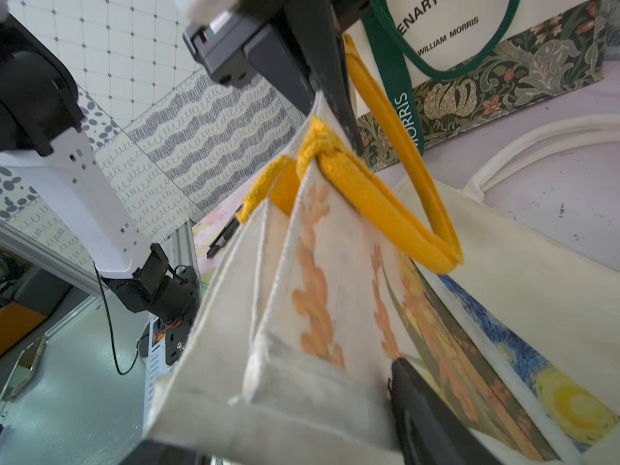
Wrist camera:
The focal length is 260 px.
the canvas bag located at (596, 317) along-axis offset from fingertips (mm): 103
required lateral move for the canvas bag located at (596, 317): right
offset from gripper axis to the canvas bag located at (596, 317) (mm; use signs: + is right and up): 245, -72
